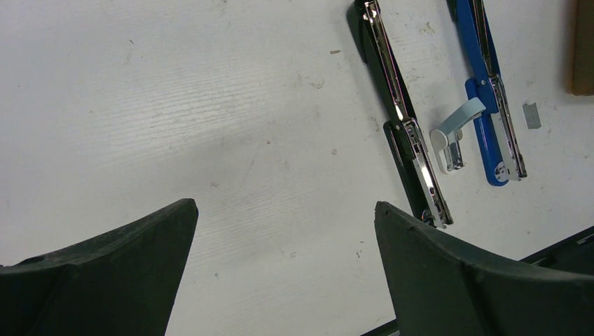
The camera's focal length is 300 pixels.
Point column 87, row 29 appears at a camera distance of 26.7cm.
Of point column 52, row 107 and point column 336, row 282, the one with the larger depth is point column 336, row 282.
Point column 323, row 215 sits 35.2cm from the camera.
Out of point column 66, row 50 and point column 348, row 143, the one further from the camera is point column 348, row 143.
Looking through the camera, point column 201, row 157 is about 30.7cm away.
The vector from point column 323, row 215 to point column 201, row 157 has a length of 15.1cm.
